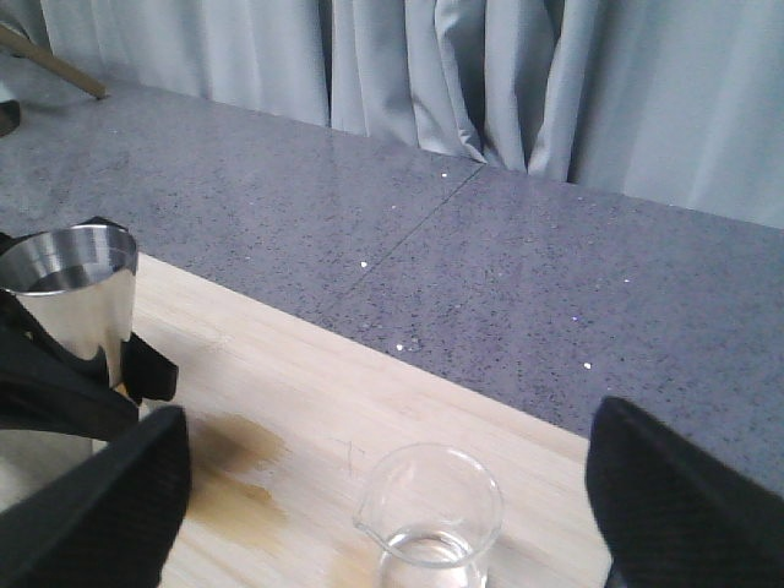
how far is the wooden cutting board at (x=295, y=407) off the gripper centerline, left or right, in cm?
5.3 centimetres left.
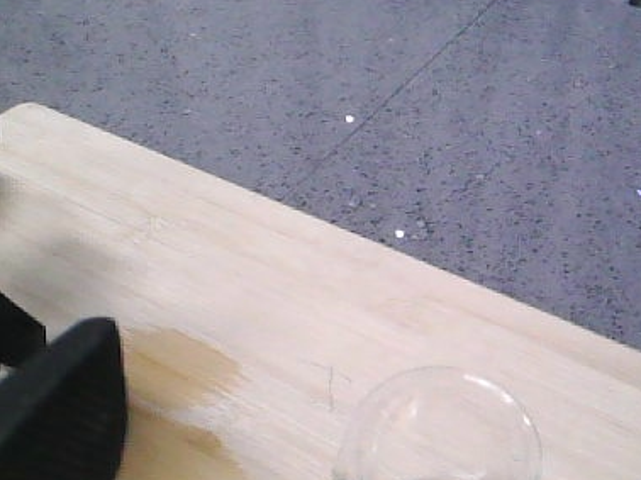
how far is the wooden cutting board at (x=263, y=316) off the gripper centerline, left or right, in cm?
5.6 centimetres left.
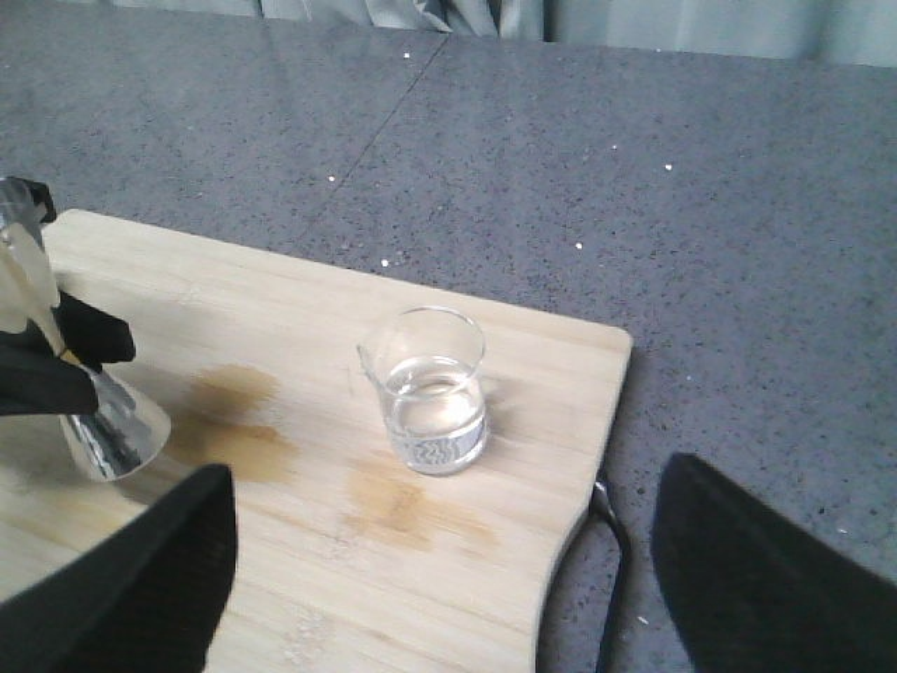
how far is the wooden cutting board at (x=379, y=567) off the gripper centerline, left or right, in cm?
2.8 centimetres left.
